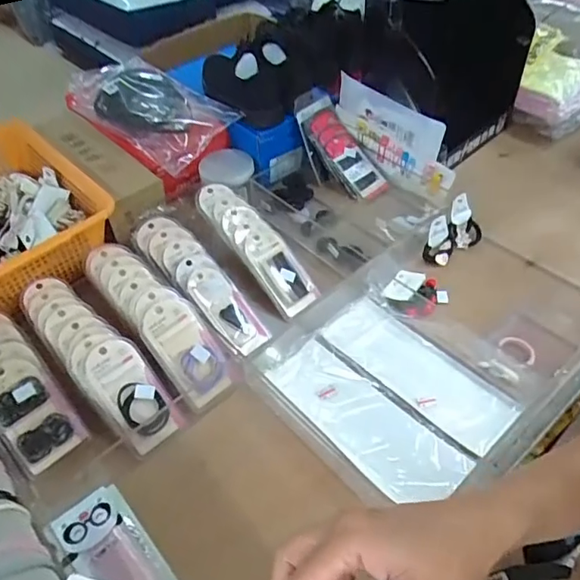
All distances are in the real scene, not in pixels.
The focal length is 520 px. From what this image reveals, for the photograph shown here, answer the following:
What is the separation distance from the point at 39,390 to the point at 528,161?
2.898 feet

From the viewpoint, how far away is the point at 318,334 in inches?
28.98

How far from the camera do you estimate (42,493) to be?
601mm

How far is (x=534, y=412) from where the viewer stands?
2.007 feet

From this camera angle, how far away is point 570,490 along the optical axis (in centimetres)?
30.8

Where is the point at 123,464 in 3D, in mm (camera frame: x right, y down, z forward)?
(-197, 206, 608)

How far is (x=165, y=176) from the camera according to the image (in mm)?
831

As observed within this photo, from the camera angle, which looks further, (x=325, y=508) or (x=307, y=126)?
(x=307, y=126)

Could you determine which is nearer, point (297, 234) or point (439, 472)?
point (439, 472)

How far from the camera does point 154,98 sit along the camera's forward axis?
0.923 m

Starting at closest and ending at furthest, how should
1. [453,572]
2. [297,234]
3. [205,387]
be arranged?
[453,572] → [205,387] → [297,234]

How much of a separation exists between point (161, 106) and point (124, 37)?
70.31 inches

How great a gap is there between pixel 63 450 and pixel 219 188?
45.4cm

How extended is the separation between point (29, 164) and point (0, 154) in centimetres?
5.7

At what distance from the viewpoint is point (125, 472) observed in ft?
1.979

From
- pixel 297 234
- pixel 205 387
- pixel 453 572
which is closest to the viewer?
pixel 453 572

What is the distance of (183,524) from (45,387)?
0.242 metres

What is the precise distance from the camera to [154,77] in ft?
3.061

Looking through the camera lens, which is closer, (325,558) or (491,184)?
(325,558)

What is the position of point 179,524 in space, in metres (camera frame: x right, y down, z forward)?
(-0.122, 0.259, 0.571)

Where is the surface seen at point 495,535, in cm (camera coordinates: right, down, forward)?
(11.4, 13.6, 28.6)

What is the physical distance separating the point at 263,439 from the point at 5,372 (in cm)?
33.0

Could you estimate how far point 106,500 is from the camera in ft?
1.900
